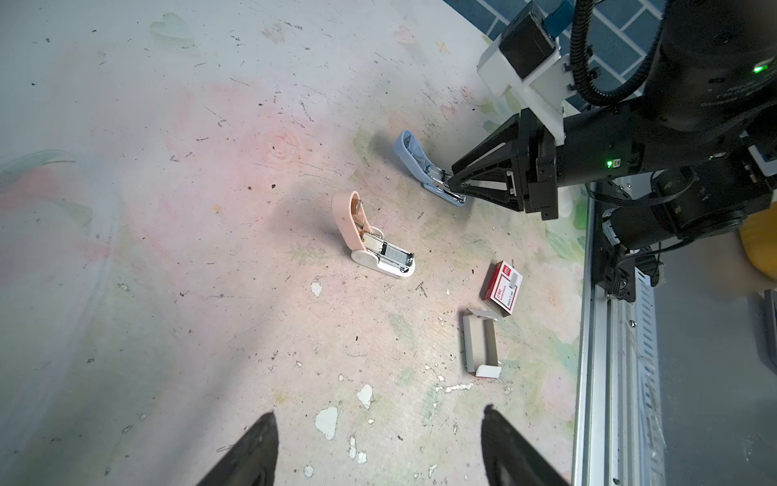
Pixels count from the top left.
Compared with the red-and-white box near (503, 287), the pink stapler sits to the left in the photo.
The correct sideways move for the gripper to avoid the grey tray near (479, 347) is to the left.
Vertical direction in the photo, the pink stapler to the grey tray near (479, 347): down.
